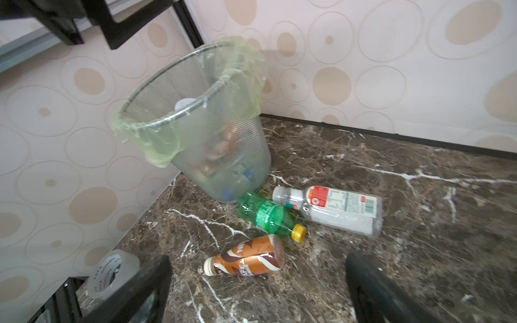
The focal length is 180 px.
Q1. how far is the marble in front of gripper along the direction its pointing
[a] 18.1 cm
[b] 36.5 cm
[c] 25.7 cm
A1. a

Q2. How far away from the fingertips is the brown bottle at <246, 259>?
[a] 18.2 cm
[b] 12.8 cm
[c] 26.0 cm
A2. c

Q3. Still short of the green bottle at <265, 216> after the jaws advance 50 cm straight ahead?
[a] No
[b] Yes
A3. a

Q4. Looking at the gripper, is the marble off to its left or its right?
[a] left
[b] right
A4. b

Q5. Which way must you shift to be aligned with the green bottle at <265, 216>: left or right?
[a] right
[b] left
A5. a

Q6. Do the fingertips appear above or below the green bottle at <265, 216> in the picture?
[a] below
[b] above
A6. a

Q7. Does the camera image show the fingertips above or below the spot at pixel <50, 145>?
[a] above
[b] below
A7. b

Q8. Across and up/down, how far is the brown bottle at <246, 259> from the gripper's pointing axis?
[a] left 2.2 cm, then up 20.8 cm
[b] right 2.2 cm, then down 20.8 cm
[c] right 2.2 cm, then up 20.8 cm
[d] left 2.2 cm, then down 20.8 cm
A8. d

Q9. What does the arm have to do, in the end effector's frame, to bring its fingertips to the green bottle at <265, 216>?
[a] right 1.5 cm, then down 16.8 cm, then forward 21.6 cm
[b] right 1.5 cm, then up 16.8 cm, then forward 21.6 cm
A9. a

